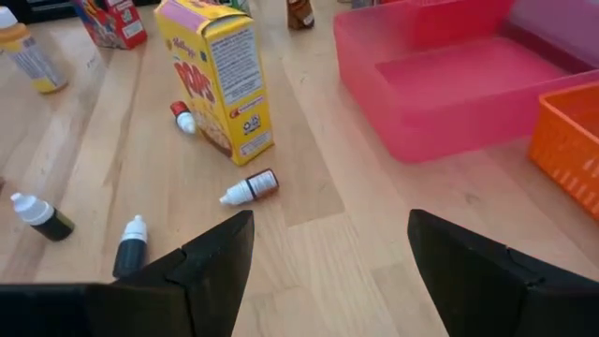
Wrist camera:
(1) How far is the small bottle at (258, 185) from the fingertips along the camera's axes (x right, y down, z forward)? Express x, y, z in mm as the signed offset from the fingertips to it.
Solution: (-44, -7, 133)
